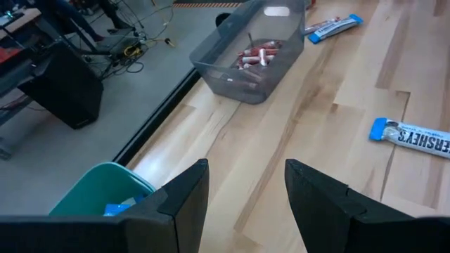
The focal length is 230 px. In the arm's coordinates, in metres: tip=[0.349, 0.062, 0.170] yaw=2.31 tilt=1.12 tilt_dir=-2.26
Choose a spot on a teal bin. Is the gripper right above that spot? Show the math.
Teal bin: at (110, 183)
Where the gripper would land: below the image
Offset right in the image ≈ -0.214 m
Offset up in the image ≈ 0.093 m
Image right, in the arm's axes = (cos(yaw), sin(yaw)) = (cos(2.31), sin(2.31)) = (-0.674, 0.739)
Image up, in the arm's axes = (-sin(yaw), cos(yaw)) = (-0.739, -0.674)
Move = offset right * image right + offset up * image up = -0.214 * (-0.674, 0.739) + 0.093 * (-0.739, -0.674) = (0.076, -0.221) m
Target = tip + move = (0.349, 0.062) + (0.076, -0.221) = (0.425, -0.159) m
Distance to move = sqrt(0.076^2 + (-0.221)^2) = 0.234 m
Lined up (within 0.02 m)? 0.234 >= 0.02, so no
